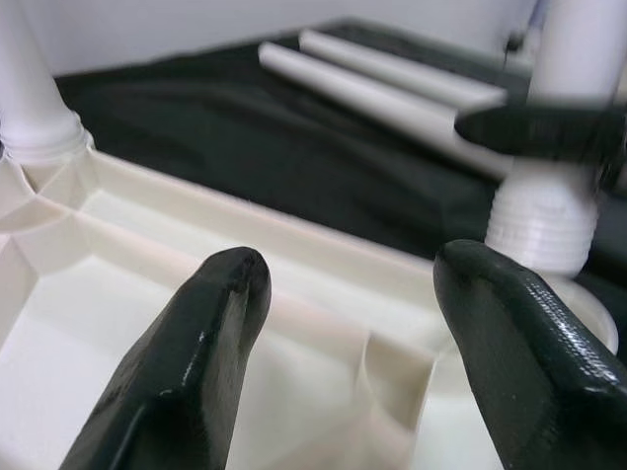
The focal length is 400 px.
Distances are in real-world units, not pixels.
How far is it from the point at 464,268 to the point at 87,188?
0.233 meters

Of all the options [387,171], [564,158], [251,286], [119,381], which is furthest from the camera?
[387,171]

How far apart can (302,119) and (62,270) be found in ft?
0.893

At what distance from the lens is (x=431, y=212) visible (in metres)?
0.297

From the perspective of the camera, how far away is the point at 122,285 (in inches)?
8.04

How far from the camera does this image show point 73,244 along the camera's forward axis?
21.2 cm

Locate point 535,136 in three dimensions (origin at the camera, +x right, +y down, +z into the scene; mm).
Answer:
(99, -44, 177)

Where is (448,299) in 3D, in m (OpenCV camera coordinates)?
(0.032, 0.015, 0.095)

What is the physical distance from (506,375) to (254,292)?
52mm

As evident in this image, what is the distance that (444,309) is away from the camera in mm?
99

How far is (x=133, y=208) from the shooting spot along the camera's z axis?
0.238 m

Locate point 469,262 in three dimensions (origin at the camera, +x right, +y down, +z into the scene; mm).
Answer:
(33, 6, 84)

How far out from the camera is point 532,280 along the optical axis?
0.234 feet

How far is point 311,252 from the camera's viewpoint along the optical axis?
0.699 feet

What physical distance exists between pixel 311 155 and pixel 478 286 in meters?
0.293

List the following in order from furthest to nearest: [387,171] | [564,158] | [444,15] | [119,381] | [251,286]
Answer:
[444,15], [387,171], [564,158], [251,286], [119,381]

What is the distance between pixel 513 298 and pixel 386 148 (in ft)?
1.042

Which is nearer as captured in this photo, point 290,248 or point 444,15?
point 290,248

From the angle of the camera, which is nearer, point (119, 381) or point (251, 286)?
point (119, 381)

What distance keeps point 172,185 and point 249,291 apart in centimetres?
15.8

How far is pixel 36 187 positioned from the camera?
22.6 centimetres

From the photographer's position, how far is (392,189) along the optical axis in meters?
0.319

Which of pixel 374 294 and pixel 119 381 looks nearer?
pixel 119 381
